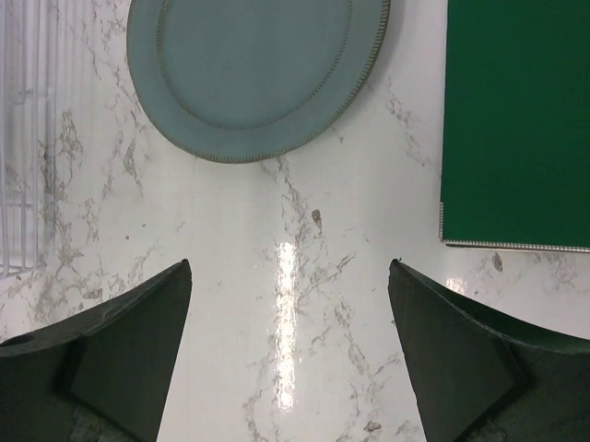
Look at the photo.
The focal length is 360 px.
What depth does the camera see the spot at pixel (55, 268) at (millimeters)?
The camera is 367 mm from the spot at pixel (55, 268).
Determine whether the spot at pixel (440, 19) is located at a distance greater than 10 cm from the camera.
Yes
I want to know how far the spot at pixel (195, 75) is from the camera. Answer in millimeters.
About 299 mm from the camera.
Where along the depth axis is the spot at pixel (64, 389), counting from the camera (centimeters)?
Somewhere near 6.8 cm.
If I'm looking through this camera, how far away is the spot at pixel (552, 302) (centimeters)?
22.9 cm or so.
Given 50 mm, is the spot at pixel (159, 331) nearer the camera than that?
No
